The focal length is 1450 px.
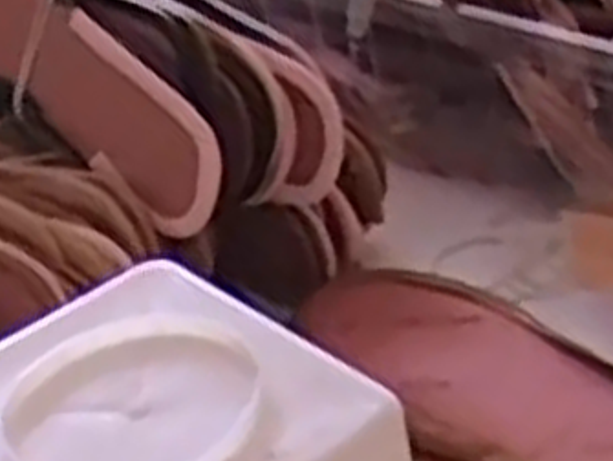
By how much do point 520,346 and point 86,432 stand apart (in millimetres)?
208

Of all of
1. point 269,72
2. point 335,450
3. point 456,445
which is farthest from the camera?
point 269,72

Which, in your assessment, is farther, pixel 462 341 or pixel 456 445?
pixel 462 341

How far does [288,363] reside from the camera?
0.387 metres

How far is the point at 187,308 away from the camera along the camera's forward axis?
0.411 metres

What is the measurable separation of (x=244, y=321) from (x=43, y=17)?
0.222m

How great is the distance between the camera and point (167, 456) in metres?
0.363

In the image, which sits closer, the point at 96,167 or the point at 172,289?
the point at 172,289

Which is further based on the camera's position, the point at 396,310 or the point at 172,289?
the point at 396,310

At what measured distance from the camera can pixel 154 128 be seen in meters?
0.545

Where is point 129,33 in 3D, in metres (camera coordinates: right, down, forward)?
(-0.067, -0.075, 0.556)

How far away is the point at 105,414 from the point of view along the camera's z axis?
1.246 ft

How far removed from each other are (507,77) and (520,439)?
0.195m

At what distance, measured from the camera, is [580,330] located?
1.755ft

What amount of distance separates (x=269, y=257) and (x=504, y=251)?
0.328 feet

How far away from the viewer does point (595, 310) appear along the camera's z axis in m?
0.544

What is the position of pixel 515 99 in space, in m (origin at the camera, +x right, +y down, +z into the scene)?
(0.091, -0.057, 0.627)

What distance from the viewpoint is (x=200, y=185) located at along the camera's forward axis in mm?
537

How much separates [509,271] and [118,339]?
251 mm

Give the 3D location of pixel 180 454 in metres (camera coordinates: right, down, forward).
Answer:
(-0.030, 0.055, 0.363)

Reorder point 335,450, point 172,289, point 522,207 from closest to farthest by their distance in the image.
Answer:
point 335,450
point 172,289
point 522,207

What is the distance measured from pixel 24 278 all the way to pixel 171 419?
177mm

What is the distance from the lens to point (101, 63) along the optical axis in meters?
0.561
